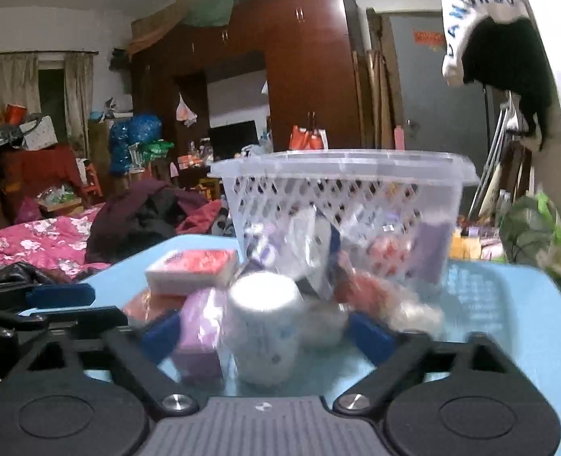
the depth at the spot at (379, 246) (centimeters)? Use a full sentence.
The z-distance from the camera to the spot at (379, 246) is 25.5 centimeters.
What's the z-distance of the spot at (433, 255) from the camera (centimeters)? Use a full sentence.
Seen from the camera, the spot at (433, 255) lies at a depth of 23.9 centimeters.
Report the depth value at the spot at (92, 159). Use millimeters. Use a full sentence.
From the viewpoint of this photo, the spot at (92, 159) is 3130 millimeters away.
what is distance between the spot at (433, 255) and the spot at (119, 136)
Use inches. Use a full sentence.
Measured point to point, the spot at (433, 255) and the spot at (119, 136) are 137.0 inches apart.
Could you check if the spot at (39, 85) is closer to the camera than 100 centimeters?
no
